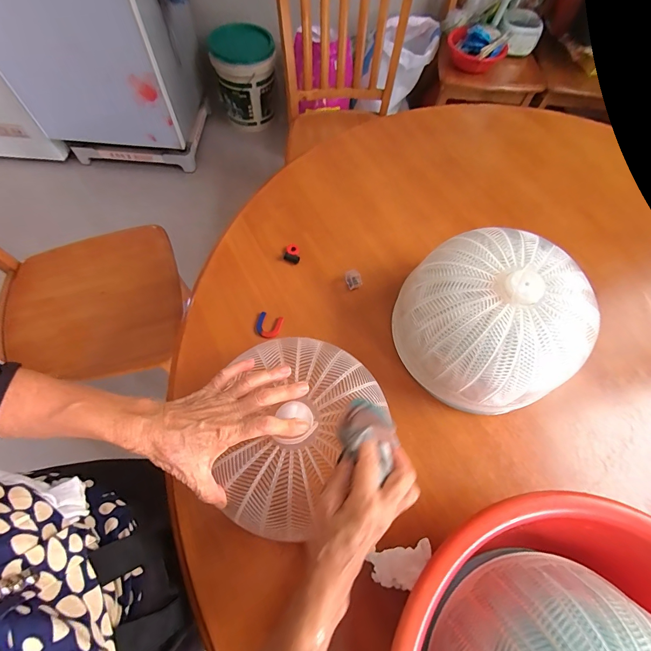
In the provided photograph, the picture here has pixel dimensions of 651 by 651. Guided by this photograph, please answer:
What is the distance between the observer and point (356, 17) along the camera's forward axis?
110.9cm

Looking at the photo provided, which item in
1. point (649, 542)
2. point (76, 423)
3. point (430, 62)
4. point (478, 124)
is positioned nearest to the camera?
point (76, 423)

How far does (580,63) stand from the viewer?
141.6 cm

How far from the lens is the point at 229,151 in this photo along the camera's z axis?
1772 mm

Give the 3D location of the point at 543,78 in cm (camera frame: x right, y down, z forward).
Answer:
(94.3, -106.6, 149.1)

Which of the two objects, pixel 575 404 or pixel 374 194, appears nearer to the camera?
pixel 575 404

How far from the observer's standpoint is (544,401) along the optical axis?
1.642 feet

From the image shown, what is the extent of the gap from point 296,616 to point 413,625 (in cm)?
10.3

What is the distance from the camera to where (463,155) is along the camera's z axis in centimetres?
70.1

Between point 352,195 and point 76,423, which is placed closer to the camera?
point 76,423

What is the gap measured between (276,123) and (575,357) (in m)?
1.839

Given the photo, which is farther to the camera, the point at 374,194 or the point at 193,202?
the point at 193,202

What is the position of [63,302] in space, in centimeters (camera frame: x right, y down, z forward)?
(-67.0, -6.0, 88.2)

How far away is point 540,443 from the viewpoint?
47.9 centimetres

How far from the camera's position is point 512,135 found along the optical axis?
0.725 m

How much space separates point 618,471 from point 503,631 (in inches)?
12.04

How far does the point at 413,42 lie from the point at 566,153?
4.107ft

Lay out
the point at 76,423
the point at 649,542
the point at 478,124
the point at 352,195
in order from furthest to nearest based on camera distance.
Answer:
the point at 478,124, the point at 352,195, the point at 649,542, the point at 76,423

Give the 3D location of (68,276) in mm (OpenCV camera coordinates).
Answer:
(-680, -129, 912)

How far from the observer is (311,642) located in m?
0.266

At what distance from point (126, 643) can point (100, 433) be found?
0.581 feet

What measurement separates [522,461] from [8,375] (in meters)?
0.575

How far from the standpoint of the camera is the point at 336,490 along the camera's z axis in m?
0.314
